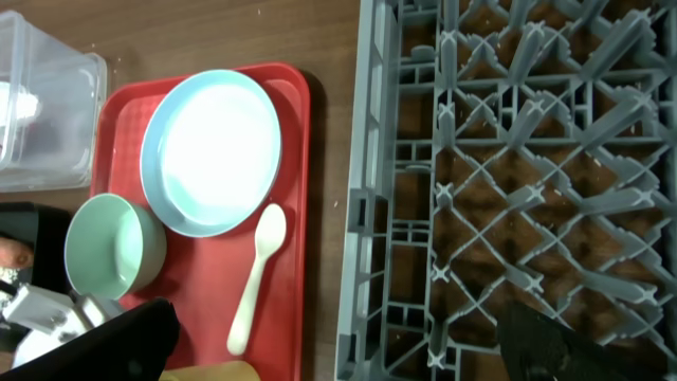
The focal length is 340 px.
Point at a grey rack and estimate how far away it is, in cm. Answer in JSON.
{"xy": [511, 101], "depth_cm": 28.7}
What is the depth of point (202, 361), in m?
0.365
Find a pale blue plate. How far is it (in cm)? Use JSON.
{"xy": [213, 139], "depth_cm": 39.5}
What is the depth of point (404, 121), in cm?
32.3
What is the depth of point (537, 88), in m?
0.283
